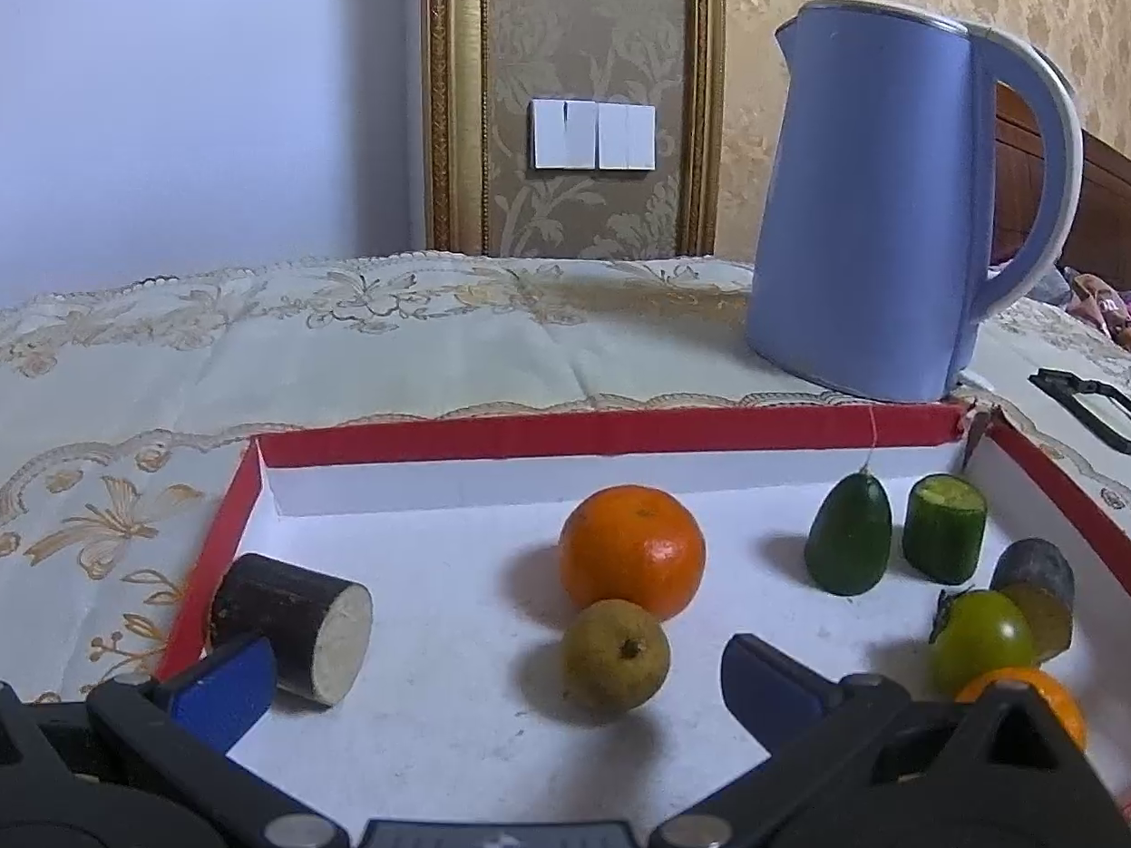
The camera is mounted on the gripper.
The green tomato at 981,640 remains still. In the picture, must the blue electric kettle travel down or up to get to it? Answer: down
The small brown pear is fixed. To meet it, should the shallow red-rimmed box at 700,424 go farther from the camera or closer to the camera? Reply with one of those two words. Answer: closer
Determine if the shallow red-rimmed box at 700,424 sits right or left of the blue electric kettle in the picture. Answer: left
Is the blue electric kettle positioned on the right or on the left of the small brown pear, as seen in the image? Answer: right
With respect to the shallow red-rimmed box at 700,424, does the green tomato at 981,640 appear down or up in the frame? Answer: down
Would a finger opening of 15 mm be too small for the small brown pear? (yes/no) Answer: yes
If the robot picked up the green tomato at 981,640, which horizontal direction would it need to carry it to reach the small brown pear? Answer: left
